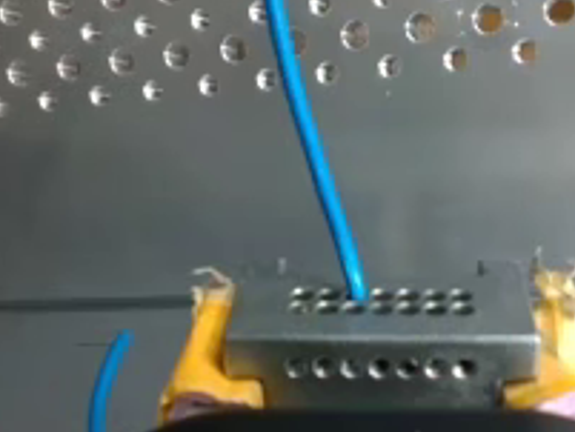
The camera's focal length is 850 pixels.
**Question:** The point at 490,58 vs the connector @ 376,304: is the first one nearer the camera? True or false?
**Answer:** False

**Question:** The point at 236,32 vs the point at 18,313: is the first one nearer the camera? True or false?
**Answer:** True

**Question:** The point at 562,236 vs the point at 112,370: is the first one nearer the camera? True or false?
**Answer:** True

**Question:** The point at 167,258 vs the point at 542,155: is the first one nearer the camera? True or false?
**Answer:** False

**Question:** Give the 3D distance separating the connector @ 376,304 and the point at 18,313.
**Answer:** 21.9cm

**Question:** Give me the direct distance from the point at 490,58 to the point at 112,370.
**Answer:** 16.6cm

